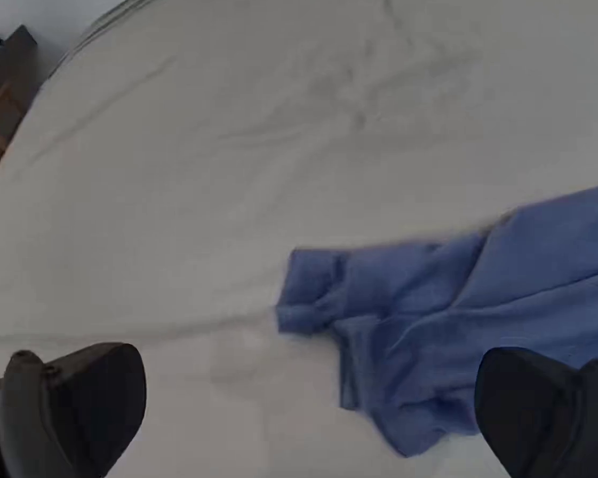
Q: What's the 3D distance the spot at pixel [230, 306] to the spot at pixel [427, 105]? Use a full sentence.
A: As the crow flies, the spot at pixel [230, 306] to the spot at pixel [427, 105] is 22.7cm.
Q: Are the camera and the spot at pixel [442, 394] separated by more than 7cm? Return a boolean.
A: true
Q: Which is the more distant of the spot at pixel [427, 105] and the spot at pixel [130, 119]? Use a full sentence.
A: As for the spot at pixel [427, 105] and the spot at pixel [130, 119], the farther away is the spot at pixel [130, 119].
Q: What's the range from the camera to the spot at pixel [203, 314]? Use a full sentence.
A: The z-distance from the camera to the spot at pixel [203, 314] is 21.4cm.
Q: How much distance separates the camera from the spot at pixel [520, 144]? Use a full sentence.
A: Along the camera's viewing axis, the spot at pixel [520, 144] is 18.8cm out.
